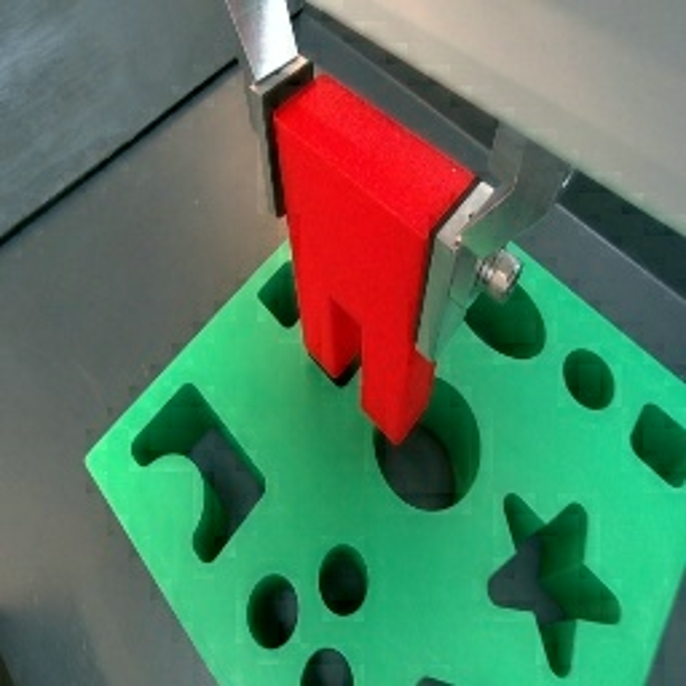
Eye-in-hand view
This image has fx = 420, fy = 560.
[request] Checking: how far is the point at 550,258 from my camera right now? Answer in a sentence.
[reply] Seen from the camera, the point at 550,258 lies at a depth of 30.7 cm.
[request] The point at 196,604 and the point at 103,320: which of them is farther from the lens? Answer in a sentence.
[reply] Of the point at 196,604 and the point at 103,320, the more distant from the viewpoint is the point at 103,320.
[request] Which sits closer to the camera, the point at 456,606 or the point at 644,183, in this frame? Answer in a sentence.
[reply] Between the point at 456,606 and the point at 644,183, the one closer to the camera is the point at 644,183.
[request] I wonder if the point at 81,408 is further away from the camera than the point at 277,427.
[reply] yes
